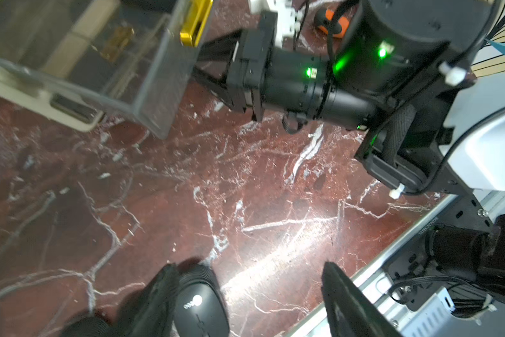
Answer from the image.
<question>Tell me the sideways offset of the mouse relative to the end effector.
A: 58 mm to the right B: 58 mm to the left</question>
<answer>B: 58 mm to the left</answer>
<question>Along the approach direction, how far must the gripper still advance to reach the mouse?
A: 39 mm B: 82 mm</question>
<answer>B: 82 mm</answer>
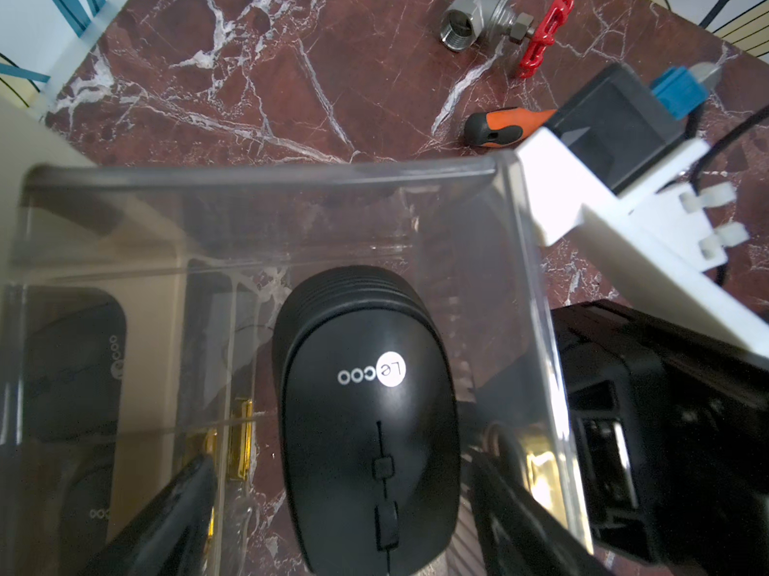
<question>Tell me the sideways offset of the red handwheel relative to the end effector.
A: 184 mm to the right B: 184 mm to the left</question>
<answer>A: 184 mm to the right</answer>
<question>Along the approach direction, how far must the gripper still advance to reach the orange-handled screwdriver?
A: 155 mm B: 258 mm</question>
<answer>B: 258 mm</answer>
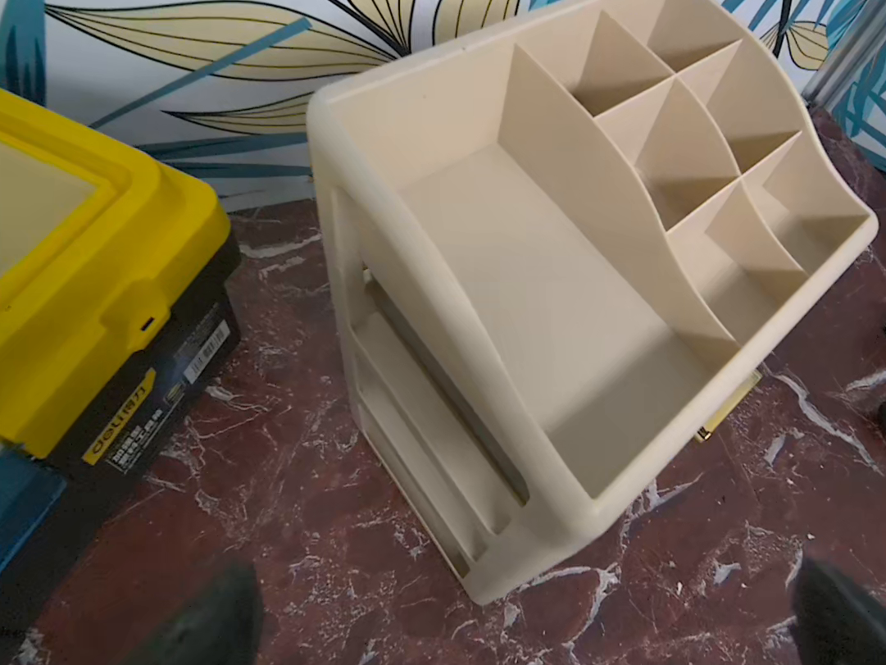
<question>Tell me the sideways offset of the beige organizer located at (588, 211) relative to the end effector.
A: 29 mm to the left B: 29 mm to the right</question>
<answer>B: 29 mm to the right</answer>
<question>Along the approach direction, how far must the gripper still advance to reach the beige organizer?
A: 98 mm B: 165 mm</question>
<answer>B: 165 mm</answer>
